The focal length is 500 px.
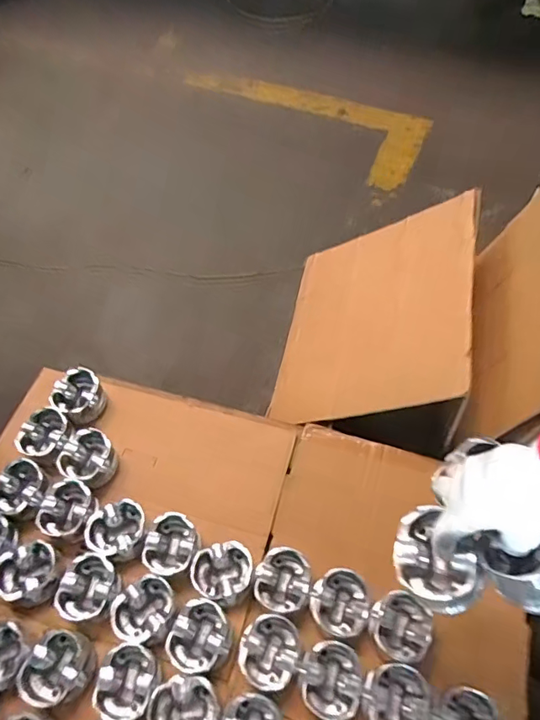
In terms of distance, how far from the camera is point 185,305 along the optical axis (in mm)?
1153

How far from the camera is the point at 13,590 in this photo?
0.698 meters

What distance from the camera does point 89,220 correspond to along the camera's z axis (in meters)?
2.048

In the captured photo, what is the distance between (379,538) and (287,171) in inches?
57.59

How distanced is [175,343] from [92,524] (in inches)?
18.92

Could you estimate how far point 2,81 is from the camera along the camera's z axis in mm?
1652

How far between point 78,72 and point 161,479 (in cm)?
157.6

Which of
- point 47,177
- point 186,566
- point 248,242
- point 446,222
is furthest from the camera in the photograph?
point 248,242

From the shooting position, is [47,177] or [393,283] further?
[47,177]

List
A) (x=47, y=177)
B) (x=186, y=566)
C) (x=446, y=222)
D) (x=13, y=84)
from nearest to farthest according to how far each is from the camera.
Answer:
(x=186, y=566)
(x=446, y=222)
(x=13, y=84)
(x=47, y=177)

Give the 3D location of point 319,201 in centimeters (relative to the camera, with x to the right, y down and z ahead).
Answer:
(19.0, -61.2, 193.4)

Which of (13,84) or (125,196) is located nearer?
(13,84)

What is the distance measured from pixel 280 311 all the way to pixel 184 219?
1172mm

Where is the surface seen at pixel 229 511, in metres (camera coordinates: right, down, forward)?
(-0.066, 0.244, 0.806)

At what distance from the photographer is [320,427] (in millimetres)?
876

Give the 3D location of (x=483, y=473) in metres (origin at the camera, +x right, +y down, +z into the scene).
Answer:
(0.195, 0.104, 0.459)

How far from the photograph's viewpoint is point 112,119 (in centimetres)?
188.0

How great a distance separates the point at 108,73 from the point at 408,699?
198.2cm

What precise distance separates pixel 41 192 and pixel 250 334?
4.134 feet

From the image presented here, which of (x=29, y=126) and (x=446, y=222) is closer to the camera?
(x=446, y=222)

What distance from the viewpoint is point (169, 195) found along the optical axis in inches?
82.61

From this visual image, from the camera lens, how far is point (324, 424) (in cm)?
88.6

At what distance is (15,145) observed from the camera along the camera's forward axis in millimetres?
1786
